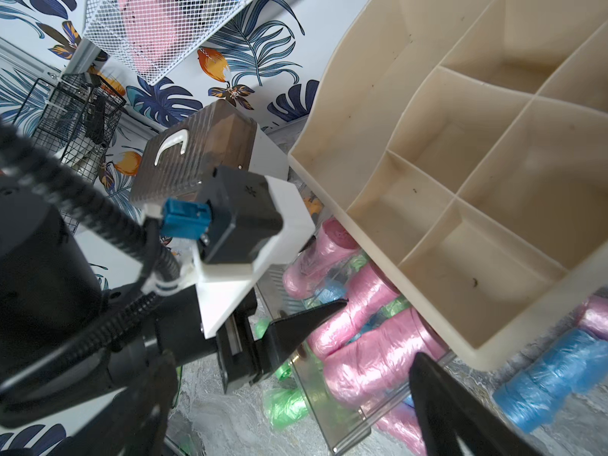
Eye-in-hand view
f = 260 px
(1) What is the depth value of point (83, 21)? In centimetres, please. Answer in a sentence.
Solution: From the lens, point (83, 21) is about 35.2cm away.
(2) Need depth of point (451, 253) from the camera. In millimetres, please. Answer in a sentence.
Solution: The distance between the lens and point (451, 253) is 163mm.
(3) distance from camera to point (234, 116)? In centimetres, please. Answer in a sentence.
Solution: In this image, the depth of point (234, 116) is roughly 47.8cm.
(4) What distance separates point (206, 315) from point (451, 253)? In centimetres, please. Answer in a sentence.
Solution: The real-world distance between point (206, 315) and point (451, 253) is approximately 15.9cm.
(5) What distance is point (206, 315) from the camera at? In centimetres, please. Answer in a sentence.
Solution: Relative to the camera, point (206, 315) sits at a depth of 16.3cm.
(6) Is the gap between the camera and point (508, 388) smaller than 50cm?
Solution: Yes
